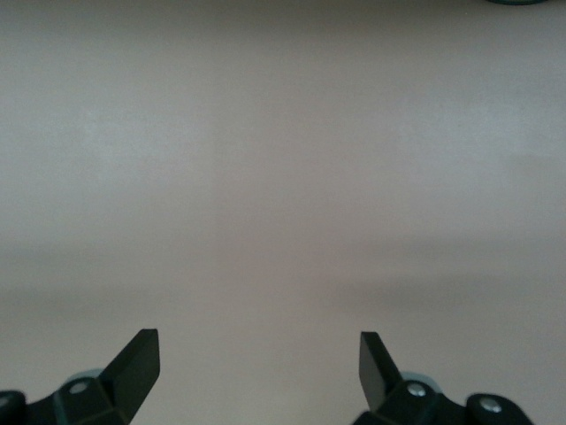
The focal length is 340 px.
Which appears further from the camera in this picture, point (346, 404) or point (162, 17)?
point (346, 404)

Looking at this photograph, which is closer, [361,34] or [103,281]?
[361,34]

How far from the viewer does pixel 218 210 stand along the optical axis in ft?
1.770

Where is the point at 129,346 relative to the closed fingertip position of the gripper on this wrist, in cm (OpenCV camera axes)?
(-4.9, -0.9, -3.3)

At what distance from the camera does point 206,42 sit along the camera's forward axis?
512mm

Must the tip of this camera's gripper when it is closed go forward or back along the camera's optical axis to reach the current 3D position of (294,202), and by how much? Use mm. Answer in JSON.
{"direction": "forward", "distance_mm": 375}

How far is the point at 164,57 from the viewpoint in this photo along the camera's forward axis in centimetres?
51.4

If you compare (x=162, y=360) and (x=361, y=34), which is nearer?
(x=361, y=34)

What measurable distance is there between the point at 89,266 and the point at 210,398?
0.299 m

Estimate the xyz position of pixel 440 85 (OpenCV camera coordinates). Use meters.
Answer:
(0.239, -0.197, 0.521)

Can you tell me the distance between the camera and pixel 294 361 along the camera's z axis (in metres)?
0.569

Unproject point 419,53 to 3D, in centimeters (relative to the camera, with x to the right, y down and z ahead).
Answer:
(20.4, -24.3, 51.5)

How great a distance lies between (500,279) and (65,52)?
30.27 inches

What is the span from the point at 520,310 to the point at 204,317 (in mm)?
521

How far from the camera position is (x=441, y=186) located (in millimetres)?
538

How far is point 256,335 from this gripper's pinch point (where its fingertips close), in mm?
425

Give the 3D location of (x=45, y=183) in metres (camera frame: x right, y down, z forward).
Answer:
(-0.378, -0.048, 0.534)

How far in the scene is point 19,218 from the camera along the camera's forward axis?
540mm

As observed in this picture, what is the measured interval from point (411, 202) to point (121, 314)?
50.4 cm

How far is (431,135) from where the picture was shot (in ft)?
1.736

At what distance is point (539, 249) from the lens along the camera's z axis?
21.64 inches

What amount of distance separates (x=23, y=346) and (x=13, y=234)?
189 mm

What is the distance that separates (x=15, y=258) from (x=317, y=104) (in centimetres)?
54.2

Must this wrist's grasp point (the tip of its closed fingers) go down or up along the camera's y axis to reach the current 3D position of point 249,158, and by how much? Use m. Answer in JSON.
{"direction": "up", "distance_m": 0.145}

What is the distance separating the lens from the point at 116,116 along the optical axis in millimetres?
523
